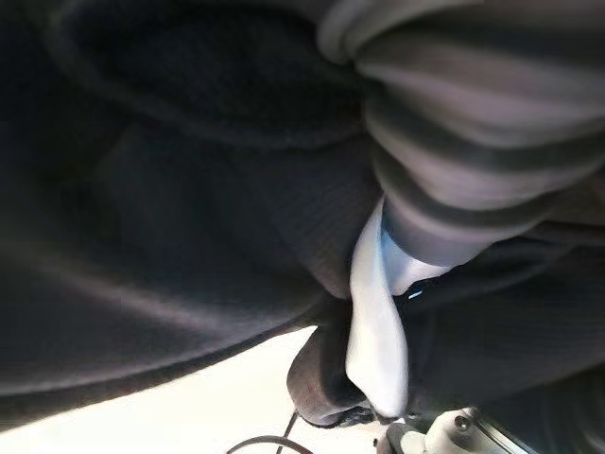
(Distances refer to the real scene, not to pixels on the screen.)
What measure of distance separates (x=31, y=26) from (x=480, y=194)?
0.104 m

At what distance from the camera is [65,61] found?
0.228 ft

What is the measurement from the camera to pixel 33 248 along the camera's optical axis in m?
0.075

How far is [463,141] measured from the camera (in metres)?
0.050

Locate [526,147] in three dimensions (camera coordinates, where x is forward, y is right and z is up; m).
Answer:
(0.049, 0.035, 0.016)

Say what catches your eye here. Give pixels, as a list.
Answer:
- pale strip (377, 350)

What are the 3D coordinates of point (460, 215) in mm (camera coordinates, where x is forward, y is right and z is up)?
(64, 33, 6)

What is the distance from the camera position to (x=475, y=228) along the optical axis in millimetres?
65

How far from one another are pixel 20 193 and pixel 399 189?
0.304 ft

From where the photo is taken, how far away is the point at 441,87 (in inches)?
1.80

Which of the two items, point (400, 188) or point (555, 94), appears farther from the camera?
point (400, 188)

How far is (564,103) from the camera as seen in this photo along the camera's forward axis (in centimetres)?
4.2

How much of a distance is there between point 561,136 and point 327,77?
0.044 meters

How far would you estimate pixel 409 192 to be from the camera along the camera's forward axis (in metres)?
0.066

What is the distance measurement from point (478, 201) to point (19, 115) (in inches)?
4.20

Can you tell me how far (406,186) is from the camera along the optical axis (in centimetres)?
6.6
